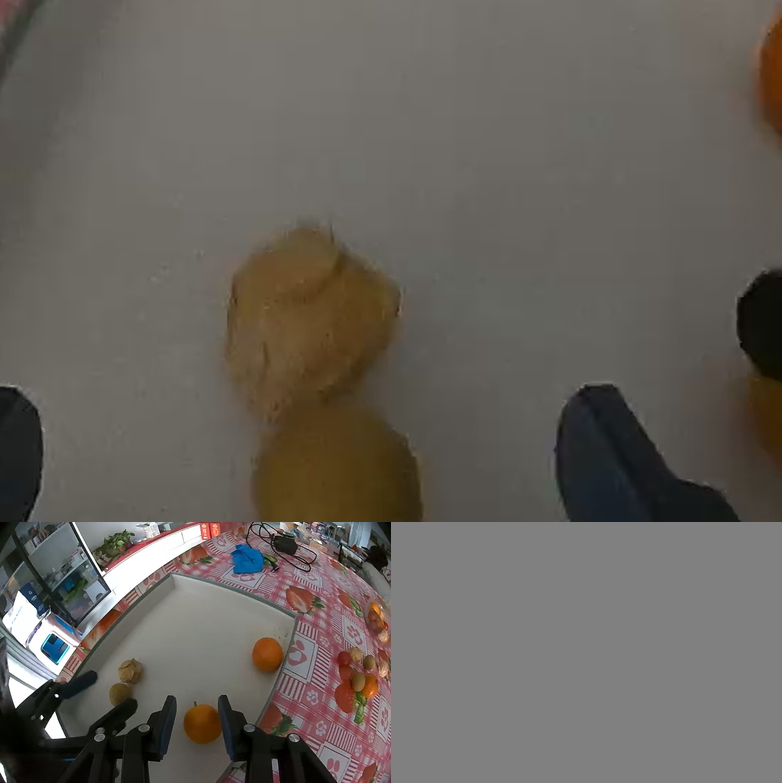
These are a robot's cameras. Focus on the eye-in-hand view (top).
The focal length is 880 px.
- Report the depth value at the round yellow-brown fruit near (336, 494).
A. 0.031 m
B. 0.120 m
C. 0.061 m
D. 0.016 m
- B. 0.120 m
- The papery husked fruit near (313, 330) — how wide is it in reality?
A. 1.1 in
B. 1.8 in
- A. 1.1 in
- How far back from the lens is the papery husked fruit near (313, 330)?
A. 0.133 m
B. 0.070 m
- A. 0.133 m
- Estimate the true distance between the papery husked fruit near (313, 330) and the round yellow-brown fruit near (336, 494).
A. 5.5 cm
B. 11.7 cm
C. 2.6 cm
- C. 2.6 cm
